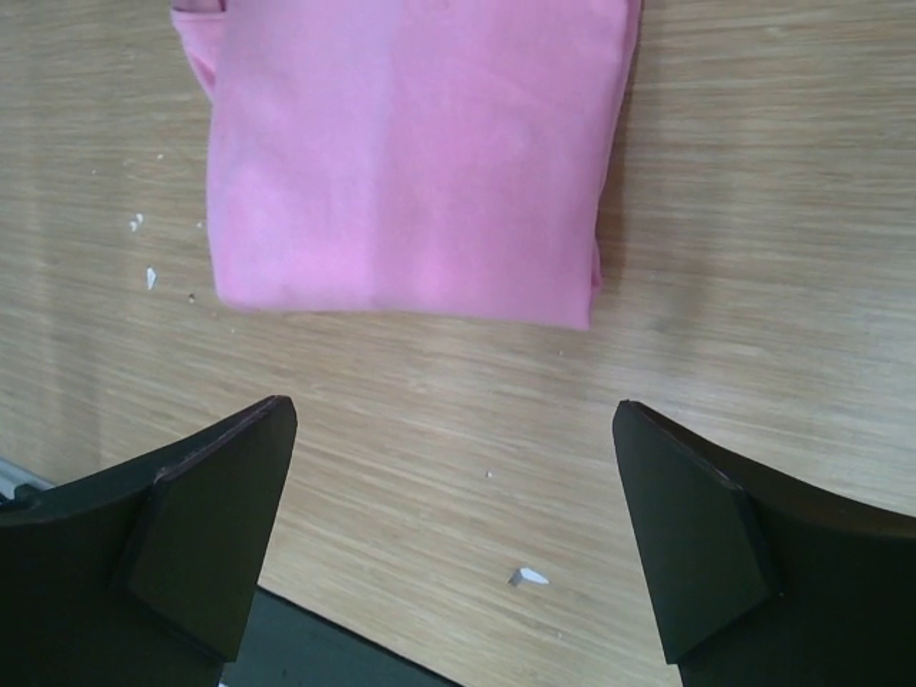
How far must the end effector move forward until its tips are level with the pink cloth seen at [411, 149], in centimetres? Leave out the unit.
14.6
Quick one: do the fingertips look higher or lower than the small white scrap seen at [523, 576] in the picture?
higher
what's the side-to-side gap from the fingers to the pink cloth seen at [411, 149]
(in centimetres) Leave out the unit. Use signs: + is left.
+2.0
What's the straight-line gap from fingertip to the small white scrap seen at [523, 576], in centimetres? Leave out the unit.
20.5
